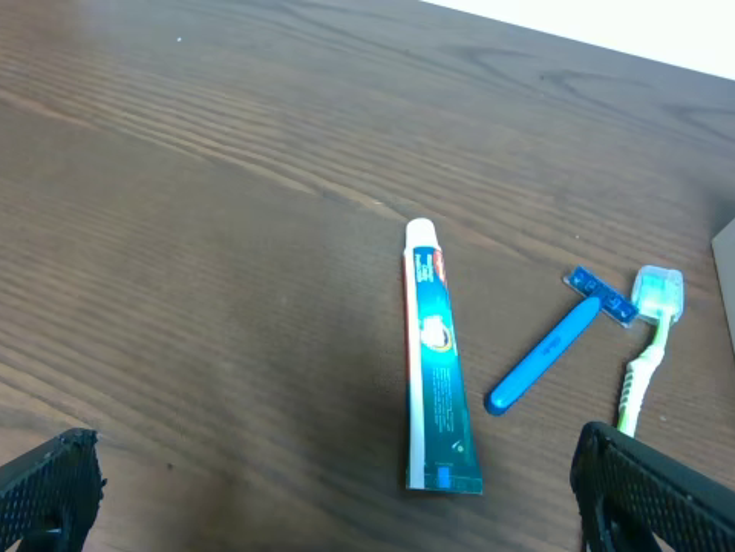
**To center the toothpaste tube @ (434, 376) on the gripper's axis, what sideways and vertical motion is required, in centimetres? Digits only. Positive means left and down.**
(-5.0, 6.9)

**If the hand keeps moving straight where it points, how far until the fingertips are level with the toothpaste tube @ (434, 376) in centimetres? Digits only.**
11.5

